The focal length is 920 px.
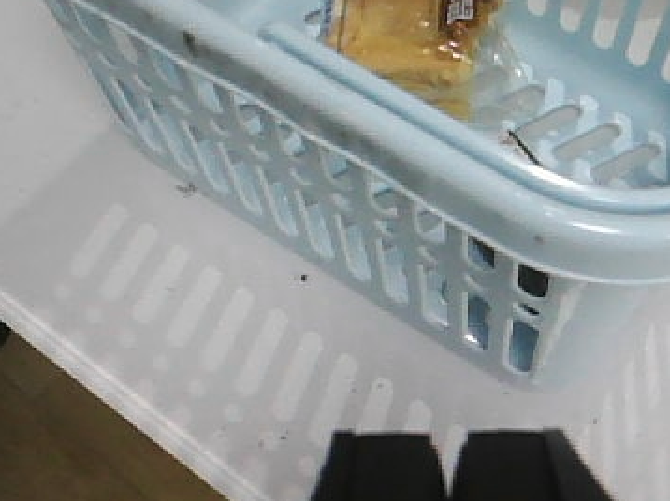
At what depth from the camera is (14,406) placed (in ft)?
4.15

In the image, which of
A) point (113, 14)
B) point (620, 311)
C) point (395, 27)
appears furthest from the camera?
point (395, 27)

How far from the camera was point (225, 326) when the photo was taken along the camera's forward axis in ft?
1.35

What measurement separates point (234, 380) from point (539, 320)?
0.489ft

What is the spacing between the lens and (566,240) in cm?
21.2

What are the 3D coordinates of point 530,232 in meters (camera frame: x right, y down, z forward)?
(0.046, -0.004, 0.215)

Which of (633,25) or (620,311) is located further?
(633,25)

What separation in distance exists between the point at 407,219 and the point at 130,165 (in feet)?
0.66

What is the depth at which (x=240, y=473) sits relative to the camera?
37.8 centimetres

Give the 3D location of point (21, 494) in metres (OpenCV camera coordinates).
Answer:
(-0.386, 0.304, 1.201)

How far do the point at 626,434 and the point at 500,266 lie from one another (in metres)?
0.13

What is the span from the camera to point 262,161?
35.0cm

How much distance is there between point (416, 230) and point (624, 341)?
0.14 meters

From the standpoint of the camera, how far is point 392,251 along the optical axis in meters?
0.36

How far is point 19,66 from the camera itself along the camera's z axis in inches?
19.46

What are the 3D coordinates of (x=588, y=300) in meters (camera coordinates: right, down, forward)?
(0.079, 0.016, 0.282)

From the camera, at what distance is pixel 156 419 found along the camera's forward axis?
0.39m

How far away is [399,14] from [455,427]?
7.54 inches

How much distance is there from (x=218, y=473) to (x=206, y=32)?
0.20 metres

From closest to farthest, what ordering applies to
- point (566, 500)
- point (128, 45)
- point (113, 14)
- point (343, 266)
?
point (566, 500), point (113, 14), point (128, 45), point (343, 266)

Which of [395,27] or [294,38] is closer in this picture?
[294,38]

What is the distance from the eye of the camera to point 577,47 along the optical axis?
0.45m

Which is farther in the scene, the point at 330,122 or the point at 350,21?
the point at 350,21
